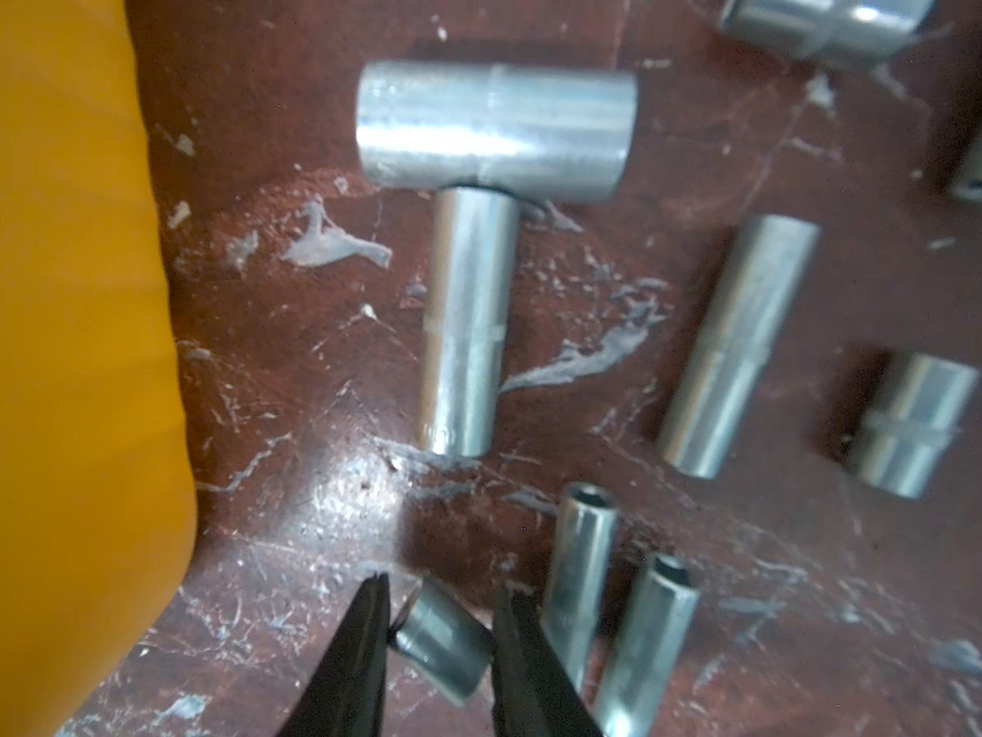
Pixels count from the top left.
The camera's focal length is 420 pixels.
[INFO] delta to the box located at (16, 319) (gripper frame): Left 68 mm, up 64 mm, back 1 mm.
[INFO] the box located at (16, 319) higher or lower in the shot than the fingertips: Higher.
